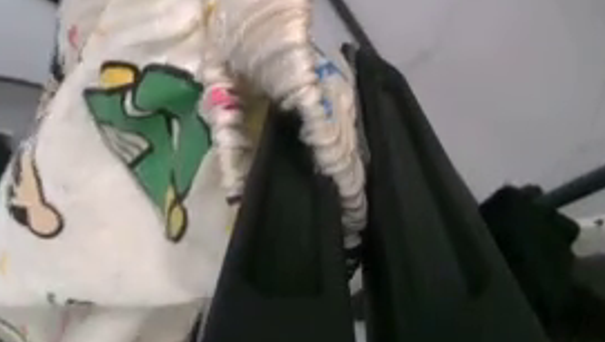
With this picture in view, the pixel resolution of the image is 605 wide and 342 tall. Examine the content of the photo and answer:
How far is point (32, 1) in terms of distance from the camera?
1.05 metres

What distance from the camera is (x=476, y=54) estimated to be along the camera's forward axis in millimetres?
1329

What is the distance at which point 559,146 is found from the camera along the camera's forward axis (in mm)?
1326

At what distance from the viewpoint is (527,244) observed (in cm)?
65.2

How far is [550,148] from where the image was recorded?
1.32 m

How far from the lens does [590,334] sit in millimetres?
1079

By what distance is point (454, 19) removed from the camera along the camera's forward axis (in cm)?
134.0

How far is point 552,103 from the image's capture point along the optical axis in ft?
4.44

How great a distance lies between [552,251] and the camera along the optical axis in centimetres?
67.2
